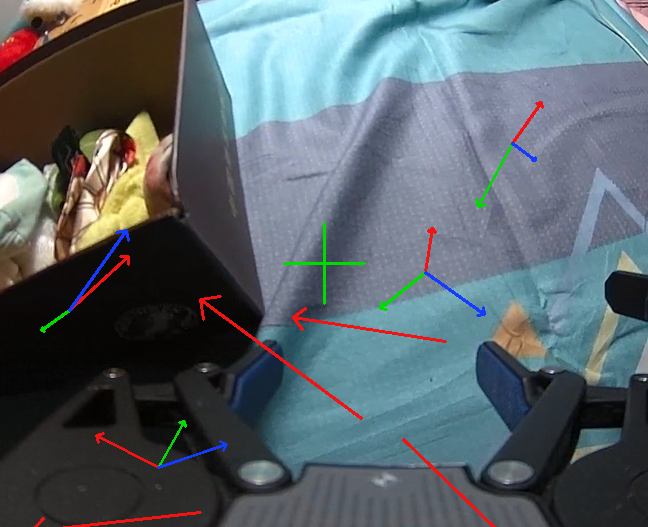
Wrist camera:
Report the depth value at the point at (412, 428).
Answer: 0.200 m
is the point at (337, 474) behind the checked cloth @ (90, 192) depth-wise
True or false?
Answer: false
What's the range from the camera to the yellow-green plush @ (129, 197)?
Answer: 0.247 m
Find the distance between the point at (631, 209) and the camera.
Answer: 0.227 m
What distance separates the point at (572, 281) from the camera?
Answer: 0.216 m
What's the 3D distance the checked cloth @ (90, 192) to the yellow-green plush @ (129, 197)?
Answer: 0.030 m
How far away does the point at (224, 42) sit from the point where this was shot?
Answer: 0.366 m
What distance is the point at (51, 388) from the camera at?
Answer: 0.237 m
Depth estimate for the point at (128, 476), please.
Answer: 0.058 m
